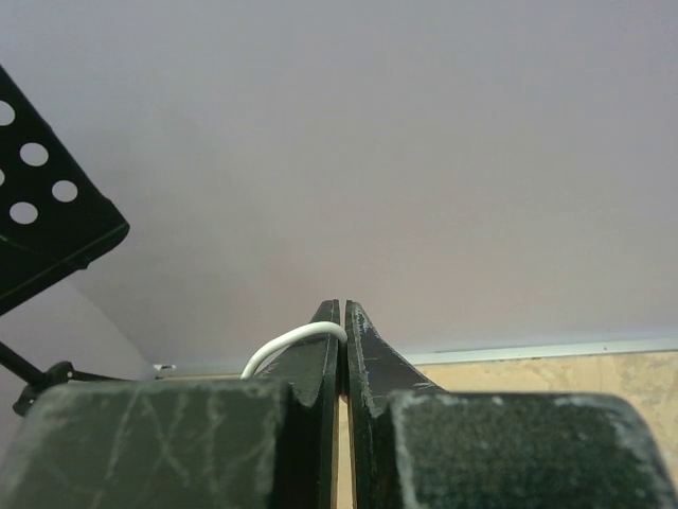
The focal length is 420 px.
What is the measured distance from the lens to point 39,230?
0.427 m

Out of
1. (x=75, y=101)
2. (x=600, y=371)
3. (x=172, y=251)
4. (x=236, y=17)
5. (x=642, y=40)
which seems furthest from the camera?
(x=172, y=251)

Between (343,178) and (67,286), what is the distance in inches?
24.05

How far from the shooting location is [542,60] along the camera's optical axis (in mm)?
428

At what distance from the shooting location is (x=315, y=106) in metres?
0.502

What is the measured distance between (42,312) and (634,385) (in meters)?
0.981

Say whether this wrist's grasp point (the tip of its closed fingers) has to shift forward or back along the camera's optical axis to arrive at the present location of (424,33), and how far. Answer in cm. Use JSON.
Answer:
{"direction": "forward", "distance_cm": 28.2}

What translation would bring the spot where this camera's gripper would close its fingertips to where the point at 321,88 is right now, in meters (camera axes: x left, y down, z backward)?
(0.029, -0.220, -0.338)

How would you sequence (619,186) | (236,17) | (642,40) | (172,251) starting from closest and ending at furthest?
(642,40), (236,17), (619,186), (172,251)

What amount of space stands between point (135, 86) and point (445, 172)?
0.410 metres

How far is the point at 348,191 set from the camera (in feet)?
1.866

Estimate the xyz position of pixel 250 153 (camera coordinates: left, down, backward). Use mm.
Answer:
(130, -145, -559)

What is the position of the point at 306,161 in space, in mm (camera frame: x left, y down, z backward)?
(54, -131, -552)

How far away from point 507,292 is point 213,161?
1.541 feet

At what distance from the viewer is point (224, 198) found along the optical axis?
24.21 inches

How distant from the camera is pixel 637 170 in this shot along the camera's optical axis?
48.0 centimetres

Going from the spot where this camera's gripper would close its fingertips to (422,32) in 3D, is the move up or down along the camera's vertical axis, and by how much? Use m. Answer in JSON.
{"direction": "up", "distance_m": 0.256}

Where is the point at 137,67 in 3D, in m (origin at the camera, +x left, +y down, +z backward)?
(0.261, -0.240, -0.511)

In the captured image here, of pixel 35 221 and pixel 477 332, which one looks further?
pixel 477 332

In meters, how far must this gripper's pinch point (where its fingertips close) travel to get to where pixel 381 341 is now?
0.049

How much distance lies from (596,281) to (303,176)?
440 mm

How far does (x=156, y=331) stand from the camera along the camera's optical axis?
34.02 inches

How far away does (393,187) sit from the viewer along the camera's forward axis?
0.553 metres

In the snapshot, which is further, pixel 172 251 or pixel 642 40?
pixel 172 251

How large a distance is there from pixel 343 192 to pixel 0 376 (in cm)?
63.2

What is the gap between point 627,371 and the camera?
60.2cm

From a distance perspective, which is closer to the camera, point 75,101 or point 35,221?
point 35,221
